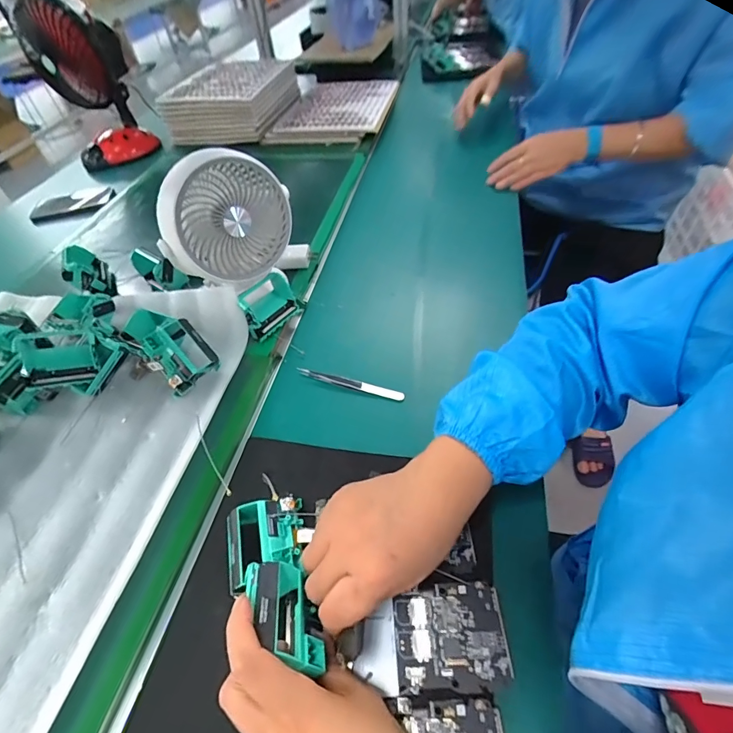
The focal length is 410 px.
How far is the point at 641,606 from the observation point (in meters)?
0.223

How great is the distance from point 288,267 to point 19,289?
3.826 feet

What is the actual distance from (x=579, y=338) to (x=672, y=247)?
6.308 feet

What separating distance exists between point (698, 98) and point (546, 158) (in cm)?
23.9

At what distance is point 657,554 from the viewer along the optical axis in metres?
0.222

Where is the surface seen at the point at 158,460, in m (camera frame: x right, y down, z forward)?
(-0.208, 0.093, 0.410)

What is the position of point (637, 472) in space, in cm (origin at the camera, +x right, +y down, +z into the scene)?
(16.7, 6.5, 26.0)

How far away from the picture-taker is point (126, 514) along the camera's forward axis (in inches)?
14.81

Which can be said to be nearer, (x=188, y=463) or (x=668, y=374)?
(x=668, y=374)

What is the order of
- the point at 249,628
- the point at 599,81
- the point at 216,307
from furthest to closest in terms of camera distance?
the point at 599,81 → the point at 216,307 → the point at 249,628

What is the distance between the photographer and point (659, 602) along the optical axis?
0.712ft

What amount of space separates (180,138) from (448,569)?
1.112 meters

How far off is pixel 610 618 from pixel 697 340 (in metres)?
0.177

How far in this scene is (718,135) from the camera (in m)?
0.700

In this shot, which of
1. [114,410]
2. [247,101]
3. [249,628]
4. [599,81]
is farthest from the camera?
[247,101]

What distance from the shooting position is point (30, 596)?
33.7 centimetres

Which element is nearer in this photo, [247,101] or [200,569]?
[200,569]

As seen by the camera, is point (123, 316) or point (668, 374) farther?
point (123, 316)

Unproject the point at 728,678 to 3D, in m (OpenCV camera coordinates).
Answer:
(0.161, 0.139, 0.191)

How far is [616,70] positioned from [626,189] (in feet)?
0.786

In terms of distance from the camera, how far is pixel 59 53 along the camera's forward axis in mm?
823

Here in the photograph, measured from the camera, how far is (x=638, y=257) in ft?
3.599

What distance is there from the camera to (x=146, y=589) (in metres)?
0.352
